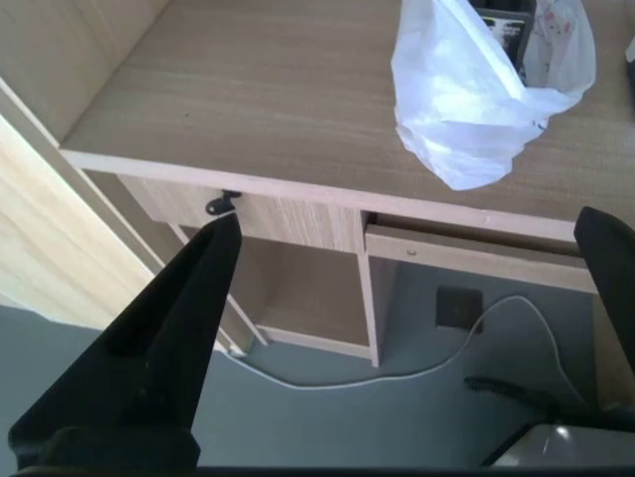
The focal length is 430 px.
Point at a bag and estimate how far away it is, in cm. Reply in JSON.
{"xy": [470, 115], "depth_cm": 33.6}
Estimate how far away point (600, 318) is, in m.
1.046
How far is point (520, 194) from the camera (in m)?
0.415
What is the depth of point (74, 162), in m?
0.481
